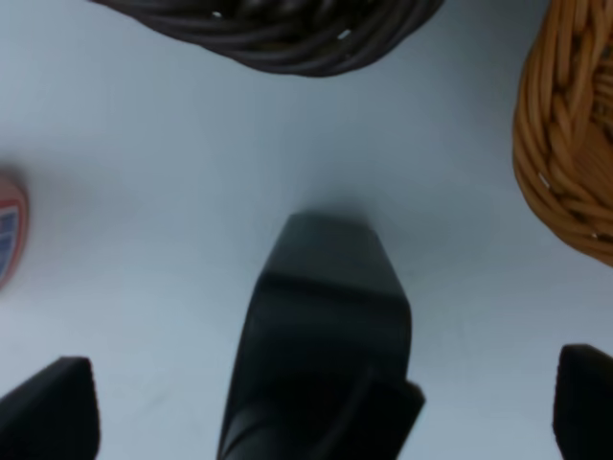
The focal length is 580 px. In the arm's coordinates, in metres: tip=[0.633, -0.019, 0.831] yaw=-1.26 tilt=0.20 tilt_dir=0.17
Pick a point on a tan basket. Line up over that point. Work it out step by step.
Tan basket: at (562, 129)
Where the gripper would land: (324, 365)
Offset right in the picture ≈ 0.065 m
Offset up in the picture ≈ 0.049 m
Picture right, in the arm's axes = (cos(yaw), sin(yaw)) = (cos(-1.26), sin(-1.26)) = (0.306, -0.952)
Picture up, in the arm's axes = (-sin(yaw), cos(yaw)) = (0.952, 0.306)
Move = offset right × picture right + offset up × picture up = 0.065 × (0.306, -0.952) + 0.049 × (0.952, 0.306) = (0.067, -0.047) m
Goal = tip + move = (0.633, -0.019) + (0.067, -0.047) = (0.700, -0.066) m
Distance to move = √(0.067² + (-0.047)²) = 0.082 m
Lined up before the move (within 0.02 m)? 0.082 ≥ 0.02, so no
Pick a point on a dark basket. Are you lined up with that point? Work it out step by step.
Dark basket: at (301, 37)
Where the gripper would land: (324, 365)
Offset right in the picture ≈ -0.004 m
Offset up in the picture ≈ 0.073 m
Picture right, in the arm's axes = (cos(yaw), sin(yaw)) = (cos(-1.26), sin(-1.26)) = (0.306, -0.952)
Picture up, in the arm's axes = (-sin(yaw), cos(yaw)) = (0.952, 0.306)
Move = offset right × picture right + offset up × picture up = -0.004 × (0.306, -0.952) + 0.073 × (0.952, 0.306) = (0.068, 0.026) m
Goal = tip + move = (0.633, -0.019) + (0.068, 0.026) = (0.701, 0.007) m
Distance to move = √(0.068² + 0.026²) = 0.073 m
Lined up (within 0.02 m)? 0.073 ≥ 0.02, so no
